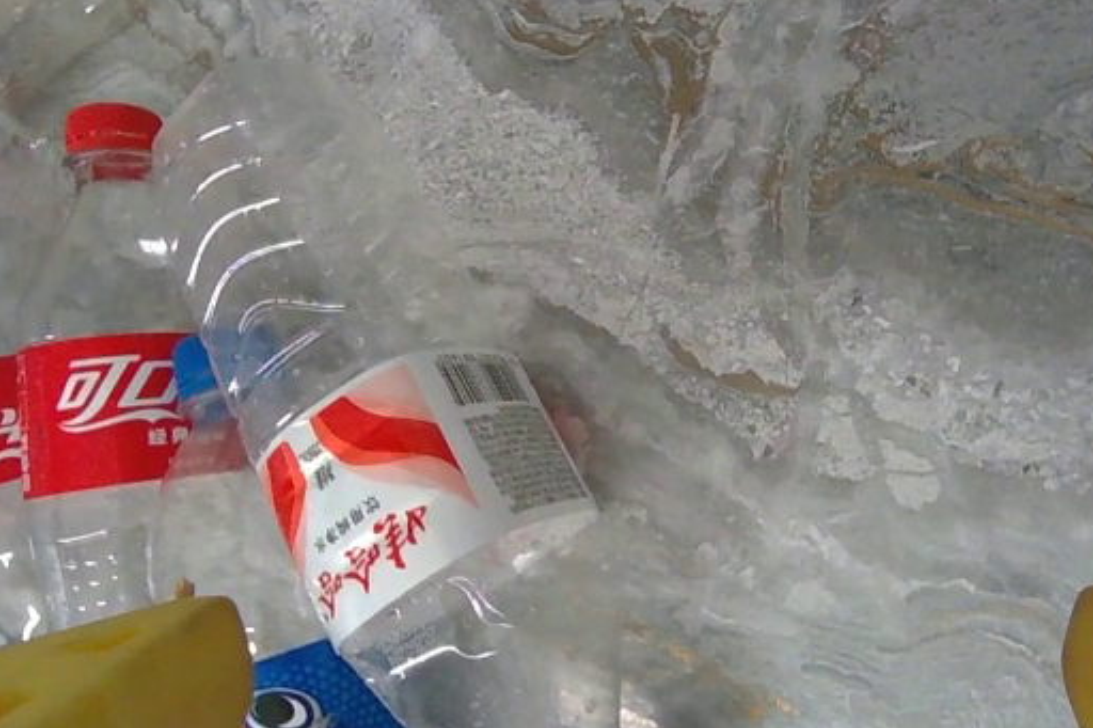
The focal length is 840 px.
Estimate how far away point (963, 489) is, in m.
0.184
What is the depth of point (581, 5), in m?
0.238
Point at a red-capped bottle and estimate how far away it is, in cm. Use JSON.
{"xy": [103, 319], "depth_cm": 26.1}
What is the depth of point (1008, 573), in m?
0.179
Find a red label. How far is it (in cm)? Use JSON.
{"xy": [103, 425], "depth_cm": 24.3}
